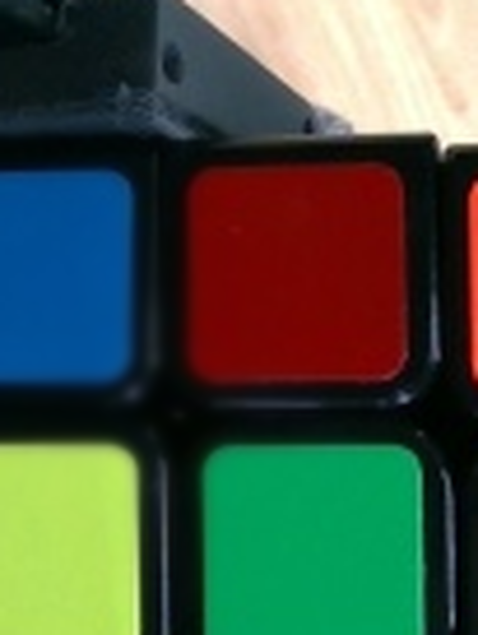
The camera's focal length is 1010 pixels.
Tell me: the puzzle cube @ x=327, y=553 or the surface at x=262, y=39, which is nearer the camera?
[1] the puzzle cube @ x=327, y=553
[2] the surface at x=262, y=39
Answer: [1]
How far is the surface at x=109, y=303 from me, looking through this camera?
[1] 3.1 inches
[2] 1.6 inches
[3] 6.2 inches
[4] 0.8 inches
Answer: [1]
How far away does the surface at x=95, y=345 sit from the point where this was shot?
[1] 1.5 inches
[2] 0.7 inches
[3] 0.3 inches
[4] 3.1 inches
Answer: [4]
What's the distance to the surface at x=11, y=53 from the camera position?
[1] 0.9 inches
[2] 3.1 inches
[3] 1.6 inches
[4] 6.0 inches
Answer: [2]
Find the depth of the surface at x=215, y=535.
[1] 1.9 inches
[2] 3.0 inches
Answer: [2]
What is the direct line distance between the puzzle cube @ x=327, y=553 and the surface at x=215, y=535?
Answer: 0.3 inches
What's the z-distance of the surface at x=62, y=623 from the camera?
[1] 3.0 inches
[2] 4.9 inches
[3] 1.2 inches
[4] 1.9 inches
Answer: [1]
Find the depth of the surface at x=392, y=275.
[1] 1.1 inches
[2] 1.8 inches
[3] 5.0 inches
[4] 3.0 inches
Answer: [4]
